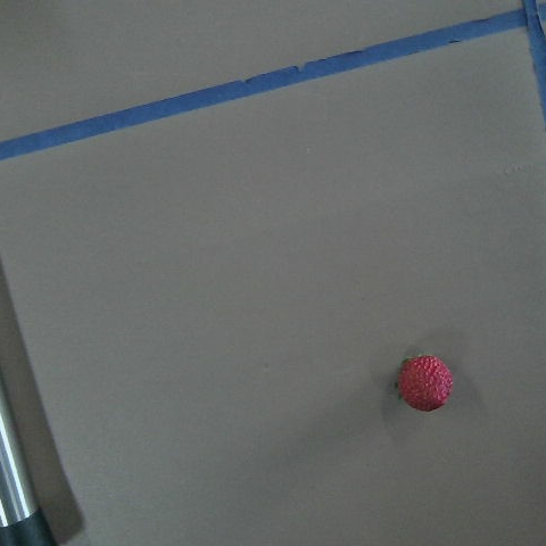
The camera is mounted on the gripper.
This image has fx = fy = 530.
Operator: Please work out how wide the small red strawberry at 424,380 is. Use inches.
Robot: 1.1 inches
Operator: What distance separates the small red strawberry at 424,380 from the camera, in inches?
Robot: 11.5 inches
